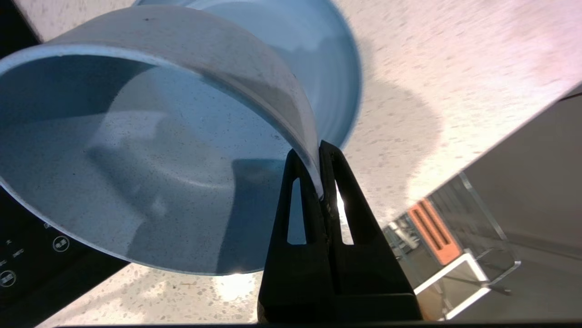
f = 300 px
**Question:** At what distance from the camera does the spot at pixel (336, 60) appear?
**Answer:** The camera depth at the spot at pixel (336, 60) is 26.4 cm.

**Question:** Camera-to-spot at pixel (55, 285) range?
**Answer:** From the viewpoint of this photo, the spot at pixel (55, 285) is 24.6 cm away.

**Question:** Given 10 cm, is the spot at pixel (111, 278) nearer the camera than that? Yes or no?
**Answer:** no

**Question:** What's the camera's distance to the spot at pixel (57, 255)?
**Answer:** The spot at pixel (57, 255) sits 24.7 cm from the camera.

